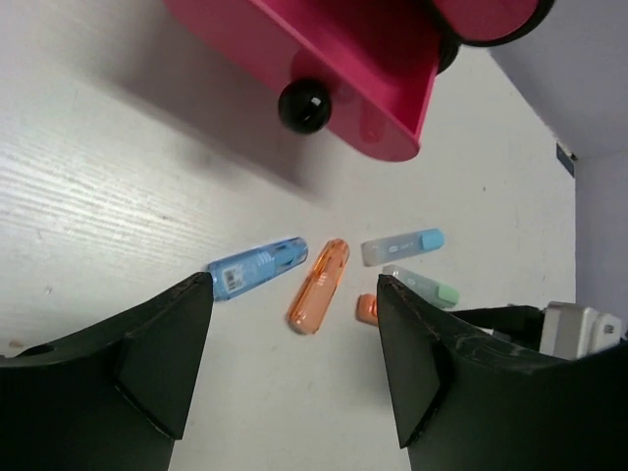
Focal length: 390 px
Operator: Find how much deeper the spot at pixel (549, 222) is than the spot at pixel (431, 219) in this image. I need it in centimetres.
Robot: About 24.7 cm
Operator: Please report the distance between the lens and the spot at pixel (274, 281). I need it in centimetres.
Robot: About 29.4 cm
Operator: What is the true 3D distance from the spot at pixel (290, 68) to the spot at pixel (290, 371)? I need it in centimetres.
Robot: About 21.4 cm
